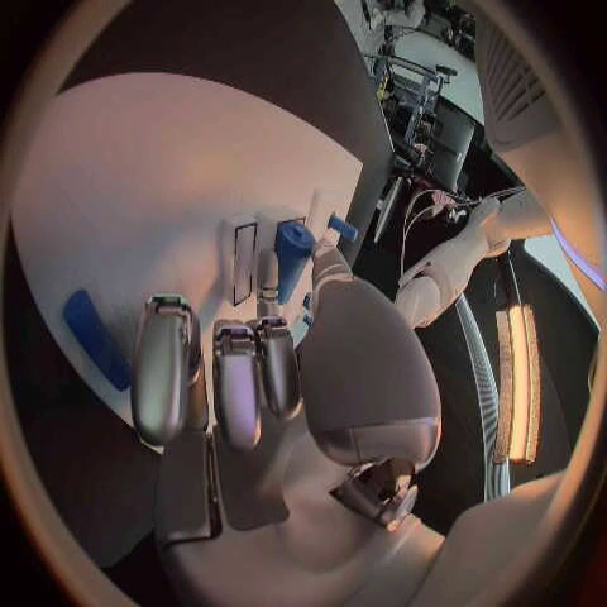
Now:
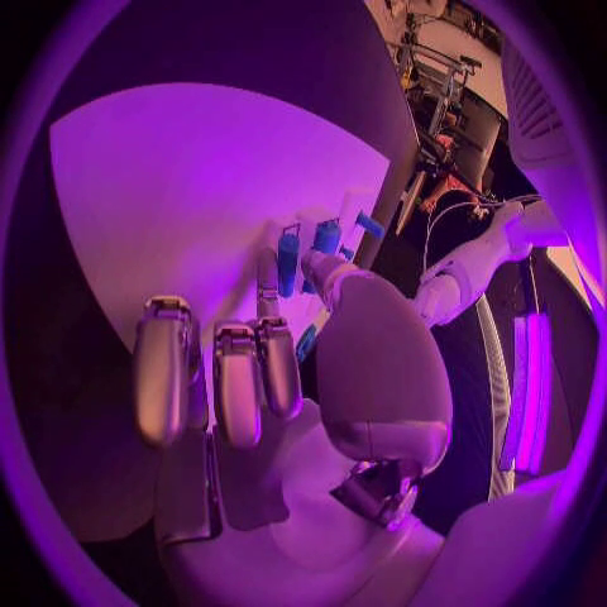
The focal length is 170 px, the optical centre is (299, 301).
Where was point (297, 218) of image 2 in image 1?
[259, 216]
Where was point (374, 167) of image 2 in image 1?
[348, 169]
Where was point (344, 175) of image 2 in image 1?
[313, 173]
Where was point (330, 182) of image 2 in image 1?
[297, 180]
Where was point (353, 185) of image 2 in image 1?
[323, 185]
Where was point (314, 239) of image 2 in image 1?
[275, 240]
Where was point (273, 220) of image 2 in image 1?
[231, 219]
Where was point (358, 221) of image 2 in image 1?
[331, 224]
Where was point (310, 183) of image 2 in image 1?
[273, 180]
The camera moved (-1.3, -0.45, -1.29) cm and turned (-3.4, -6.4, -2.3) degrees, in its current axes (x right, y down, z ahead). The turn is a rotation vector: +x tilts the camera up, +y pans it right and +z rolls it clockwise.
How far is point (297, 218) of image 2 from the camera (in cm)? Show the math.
Match in image 1: (259, 216)
Lens distortion: too large to triangulate
Estimated depth ≈ 13.0 cm
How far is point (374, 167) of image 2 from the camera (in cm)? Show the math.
Match in image 1: (348, 169)
Lens distortion: too large to triangulate
Estimated depth ≈ 21.2 cm
